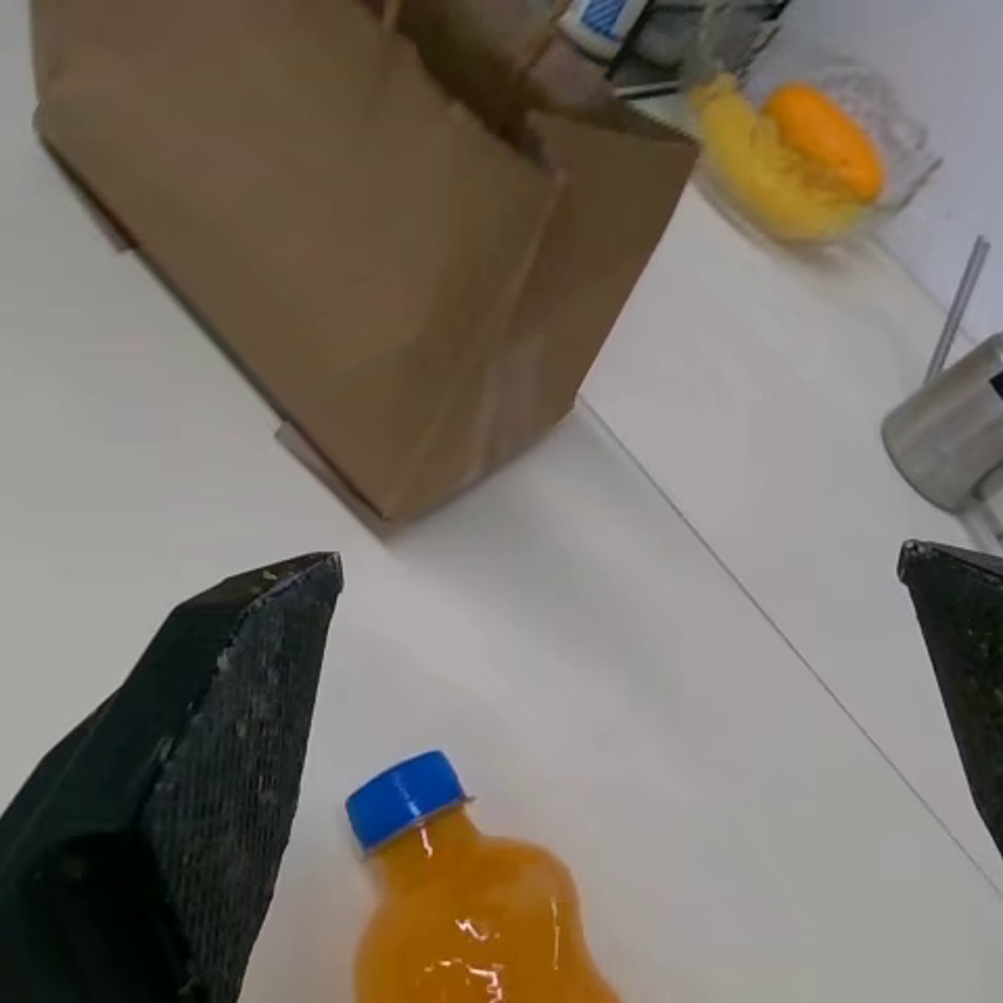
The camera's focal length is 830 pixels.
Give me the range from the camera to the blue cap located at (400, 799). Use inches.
About 7.5 inches
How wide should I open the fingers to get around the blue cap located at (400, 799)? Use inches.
About 0.6 inches
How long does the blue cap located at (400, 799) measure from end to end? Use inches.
About 1.1 inches
